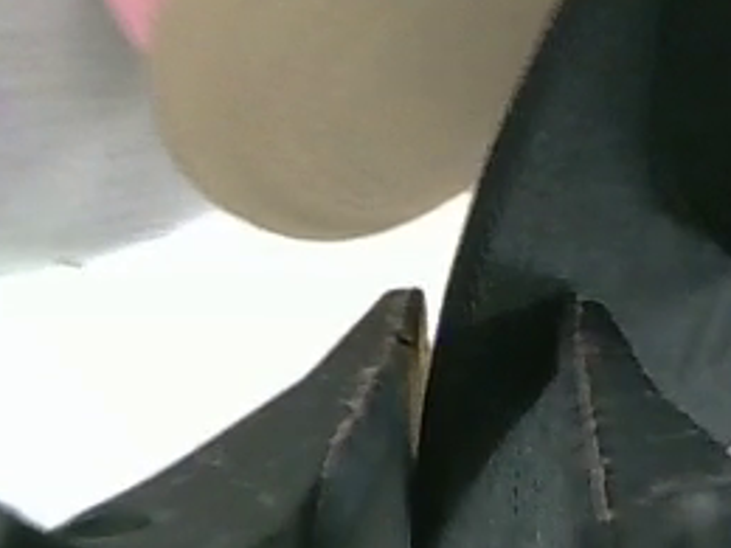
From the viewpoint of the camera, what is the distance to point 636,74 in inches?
5.23

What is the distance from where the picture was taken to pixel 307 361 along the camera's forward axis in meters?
0.329

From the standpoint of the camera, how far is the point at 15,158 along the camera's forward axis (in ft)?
0.642

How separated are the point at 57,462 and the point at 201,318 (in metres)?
0.046

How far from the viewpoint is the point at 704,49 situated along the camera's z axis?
136mm

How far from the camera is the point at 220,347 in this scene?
283 millimetres

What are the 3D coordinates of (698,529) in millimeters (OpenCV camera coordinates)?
(12, 9, 39)

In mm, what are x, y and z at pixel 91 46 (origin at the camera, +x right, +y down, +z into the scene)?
(-47, -40, 199)

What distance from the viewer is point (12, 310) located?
21.1cm

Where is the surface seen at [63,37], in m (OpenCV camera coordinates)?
(-0.050, -0.040, 0.193)

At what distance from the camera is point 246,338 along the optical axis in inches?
11.47

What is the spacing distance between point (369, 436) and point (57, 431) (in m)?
0.144

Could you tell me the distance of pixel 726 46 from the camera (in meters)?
0.135

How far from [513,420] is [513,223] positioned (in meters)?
0.034

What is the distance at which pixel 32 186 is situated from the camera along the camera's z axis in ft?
0.663

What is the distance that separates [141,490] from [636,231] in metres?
0.087
